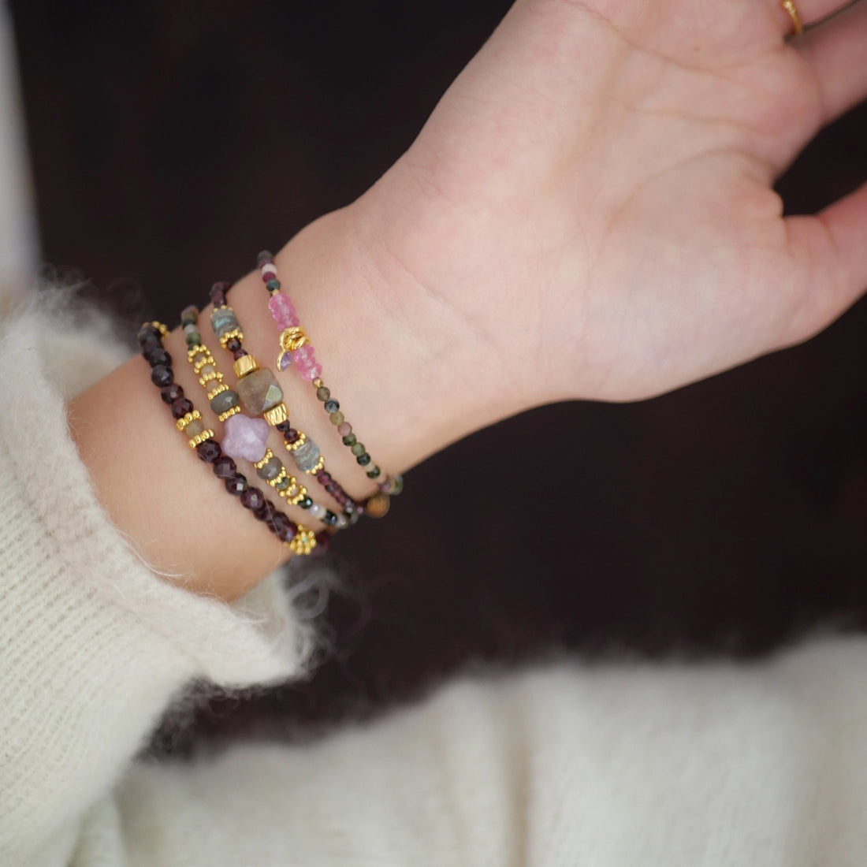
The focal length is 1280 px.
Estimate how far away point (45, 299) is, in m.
0.286
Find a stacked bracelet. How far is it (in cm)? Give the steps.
Location: (312, 372)
Opposite edges: (258, 258), (388, 510)
Apparent size = √((388 - 258)² + (510 - 258)²) = 284 px
Actual size ≈ 5.8 cm
Depth = focal length · actual size / apparent size = 1280 · 5.8 / 284 = 26.1 cm
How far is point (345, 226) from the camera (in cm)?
27.4
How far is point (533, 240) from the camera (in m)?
0.268
